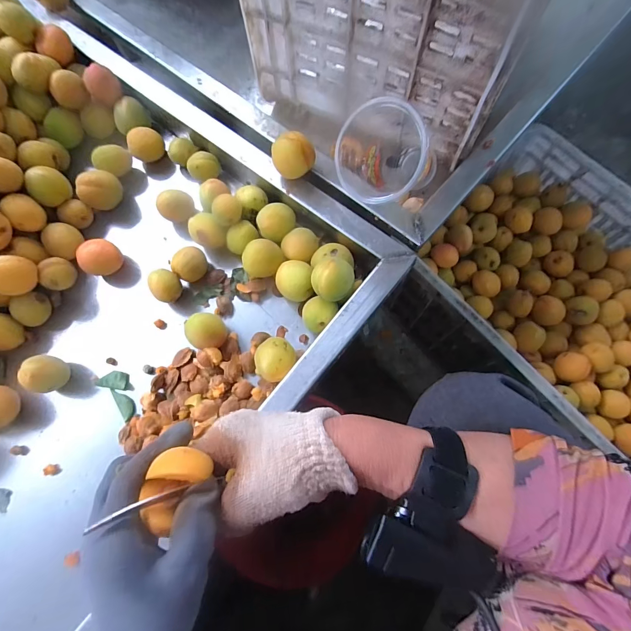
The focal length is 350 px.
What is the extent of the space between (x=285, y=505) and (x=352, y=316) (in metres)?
0.177

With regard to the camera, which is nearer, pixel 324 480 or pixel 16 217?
pixel 324 480

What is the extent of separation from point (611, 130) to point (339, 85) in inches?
33.35

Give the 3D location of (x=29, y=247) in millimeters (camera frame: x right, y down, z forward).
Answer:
(-325, -77, 395)

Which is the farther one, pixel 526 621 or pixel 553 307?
pixel 553 307

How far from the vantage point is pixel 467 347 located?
1.974ft

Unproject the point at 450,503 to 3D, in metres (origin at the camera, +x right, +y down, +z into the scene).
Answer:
(0.084, 0.117, 0.218)

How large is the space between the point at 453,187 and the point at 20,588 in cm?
58.5

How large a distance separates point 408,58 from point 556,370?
0.480 metres

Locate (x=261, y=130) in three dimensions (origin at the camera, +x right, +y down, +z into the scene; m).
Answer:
(-0.063, -0.216, 0.407)

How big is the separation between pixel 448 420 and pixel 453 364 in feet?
1.336

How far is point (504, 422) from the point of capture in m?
0.275

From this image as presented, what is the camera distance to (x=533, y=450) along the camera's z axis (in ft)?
0.757

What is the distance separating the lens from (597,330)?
54.0 cm

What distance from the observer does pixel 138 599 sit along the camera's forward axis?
192 millimetres

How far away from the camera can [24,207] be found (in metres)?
0.390

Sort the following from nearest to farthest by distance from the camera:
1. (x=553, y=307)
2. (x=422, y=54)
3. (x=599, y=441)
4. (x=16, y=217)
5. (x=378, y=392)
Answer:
1. (x=422, y=54)
2. (x=16, y=217)
3. (x=599, y=441)
4. (x=553, y=307)
5. (x=378, y=392)

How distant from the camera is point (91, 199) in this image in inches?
16.27

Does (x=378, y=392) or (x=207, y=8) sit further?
(x=378, y=392)

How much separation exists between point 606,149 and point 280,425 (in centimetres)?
107.2

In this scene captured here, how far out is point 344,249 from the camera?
1.234ft

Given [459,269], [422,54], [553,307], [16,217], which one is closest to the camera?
[422,54]

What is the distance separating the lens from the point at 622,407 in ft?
1.687
